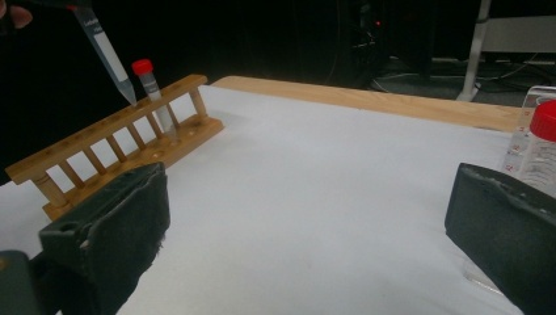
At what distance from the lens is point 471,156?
0.287m

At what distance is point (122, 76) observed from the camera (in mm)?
318

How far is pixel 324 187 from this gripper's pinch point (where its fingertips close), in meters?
0.188

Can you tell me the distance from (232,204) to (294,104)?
0.222 meters

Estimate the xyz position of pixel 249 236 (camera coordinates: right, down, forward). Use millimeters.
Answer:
(-25, 73, 261)

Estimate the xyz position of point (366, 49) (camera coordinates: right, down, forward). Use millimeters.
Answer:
(546, -660, 1741)

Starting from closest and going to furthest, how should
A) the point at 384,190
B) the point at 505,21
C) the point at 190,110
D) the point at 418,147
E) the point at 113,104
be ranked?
the point at 384,190 < the point at 418,147 < the point at 190,110 < the point at 113,104 < the point at 505,21

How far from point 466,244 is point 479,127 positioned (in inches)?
13.48

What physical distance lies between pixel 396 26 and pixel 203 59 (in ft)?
4.126

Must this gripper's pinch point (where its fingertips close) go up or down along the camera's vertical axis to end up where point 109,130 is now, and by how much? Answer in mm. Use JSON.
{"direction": "up", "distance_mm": 36}

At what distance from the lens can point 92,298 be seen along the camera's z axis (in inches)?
2.27

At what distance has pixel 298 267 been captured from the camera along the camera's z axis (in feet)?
0.747

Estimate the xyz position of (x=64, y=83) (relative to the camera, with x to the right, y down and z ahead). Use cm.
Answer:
(-71.8, -24.8, 95.5)

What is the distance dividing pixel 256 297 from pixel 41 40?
3.568 feet

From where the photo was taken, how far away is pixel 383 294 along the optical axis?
0.648 ft

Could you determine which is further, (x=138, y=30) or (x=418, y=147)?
(x=138, y=30)

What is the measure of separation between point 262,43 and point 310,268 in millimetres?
1537

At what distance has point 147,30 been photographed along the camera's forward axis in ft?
3.860

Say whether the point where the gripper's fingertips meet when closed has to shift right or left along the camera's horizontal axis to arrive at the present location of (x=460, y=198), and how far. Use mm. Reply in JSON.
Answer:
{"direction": "right", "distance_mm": 44}

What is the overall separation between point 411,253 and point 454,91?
5.594 ft

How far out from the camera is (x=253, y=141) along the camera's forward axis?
39.5 cm

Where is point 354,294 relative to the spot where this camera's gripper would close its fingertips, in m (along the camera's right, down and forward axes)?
(0.046, 0.091, 0.089)

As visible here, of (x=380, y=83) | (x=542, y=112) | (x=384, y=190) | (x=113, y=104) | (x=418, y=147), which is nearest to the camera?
(x=542, y=112)

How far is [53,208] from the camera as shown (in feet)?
1.084

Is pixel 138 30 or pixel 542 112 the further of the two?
pixel 138 30

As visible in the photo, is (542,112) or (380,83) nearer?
(542,112)

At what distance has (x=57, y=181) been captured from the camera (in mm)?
407
